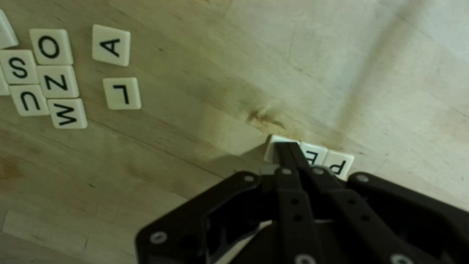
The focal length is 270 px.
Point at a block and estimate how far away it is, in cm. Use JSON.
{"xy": [111, 39], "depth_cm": 14.3}
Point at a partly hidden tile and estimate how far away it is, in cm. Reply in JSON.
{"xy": [30, 102], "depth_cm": 15.6}
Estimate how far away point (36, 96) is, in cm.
15.5
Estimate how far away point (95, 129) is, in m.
0.168
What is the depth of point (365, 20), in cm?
14.3
